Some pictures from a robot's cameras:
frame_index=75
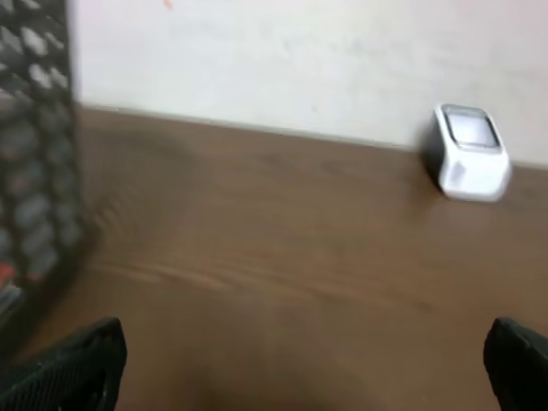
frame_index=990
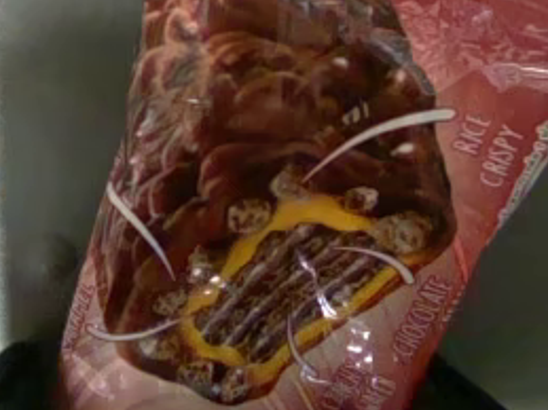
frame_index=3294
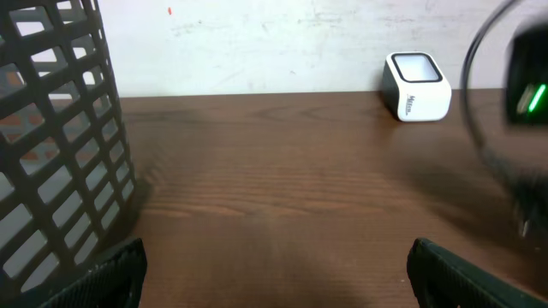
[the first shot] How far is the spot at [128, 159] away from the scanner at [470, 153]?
Approximately 17.5 inches.
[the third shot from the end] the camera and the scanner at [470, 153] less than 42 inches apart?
yes
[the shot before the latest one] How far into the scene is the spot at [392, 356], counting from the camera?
It's 3.0 inches away.
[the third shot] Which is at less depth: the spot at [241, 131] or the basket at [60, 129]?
It's the basket at [60, 129].
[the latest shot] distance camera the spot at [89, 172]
The spot at [89, 172] sits about 8.4 inches away.
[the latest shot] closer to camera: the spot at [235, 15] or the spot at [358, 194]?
Going with the spot at [358, 194].
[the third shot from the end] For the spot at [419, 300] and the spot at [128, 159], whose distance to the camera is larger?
The spot at [128, 159] sits farther back.
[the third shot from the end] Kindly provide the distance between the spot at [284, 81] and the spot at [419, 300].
Approximately 15.3 inches.
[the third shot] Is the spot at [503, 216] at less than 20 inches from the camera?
yes
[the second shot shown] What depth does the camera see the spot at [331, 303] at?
It's about 2.9 inches away.
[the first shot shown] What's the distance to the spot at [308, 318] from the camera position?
The depth is 11.9 inches.
